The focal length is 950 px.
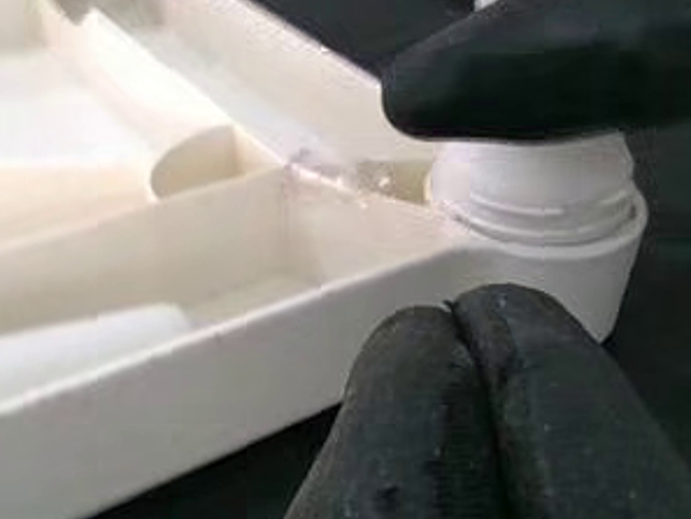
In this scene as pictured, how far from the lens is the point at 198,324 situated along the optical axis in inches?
9.84

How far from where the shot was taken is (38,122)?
1.096 feet

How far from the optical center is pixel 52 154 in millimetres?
317

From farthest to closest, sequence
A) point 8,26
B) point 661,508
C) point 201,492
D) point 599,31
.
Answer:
1. point 8,26
2. point 201,492
3. point 599,31
4. point 661,508

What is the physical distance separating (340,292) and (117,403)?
0.166 feet

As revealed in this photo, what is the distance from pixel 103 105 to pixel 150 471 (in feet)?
0.60

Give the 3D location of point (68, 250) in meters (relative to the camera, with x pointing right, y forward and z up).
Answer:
(-0.064, 0.227, 0.002)

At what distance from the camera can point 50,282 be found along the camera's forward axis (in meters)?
0.23

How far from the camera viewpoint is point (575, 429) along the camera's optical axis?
0.221 feet

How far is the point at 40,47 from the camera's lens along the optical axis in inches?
14.94

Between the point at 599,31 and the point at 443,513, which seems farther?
the point at 599,31

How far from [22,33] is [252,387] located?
0.774 ft

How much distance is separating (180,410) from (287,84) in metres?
0.16

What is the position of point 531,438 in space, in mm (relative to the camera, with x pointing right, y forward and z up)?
(14, 68, -13)

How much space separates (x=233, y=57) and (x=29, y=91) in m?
0.07

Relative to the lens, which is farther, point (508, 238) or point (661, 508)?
point (508, 238)

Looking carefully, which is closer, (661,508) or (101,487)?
(661,508)

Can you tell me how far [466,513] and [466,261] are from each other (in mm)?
157

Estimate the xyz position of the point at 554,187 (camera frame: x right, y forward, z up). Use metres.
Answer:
(0.048, 0.213, 0.016)

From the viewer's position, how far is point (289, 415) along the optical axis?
0.21m

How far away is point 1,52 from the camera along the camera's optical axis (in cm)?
37.4

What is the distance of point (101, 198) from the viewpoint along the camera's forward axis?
0.26 m

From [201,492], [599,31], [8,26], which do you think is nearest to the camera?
[599,31]
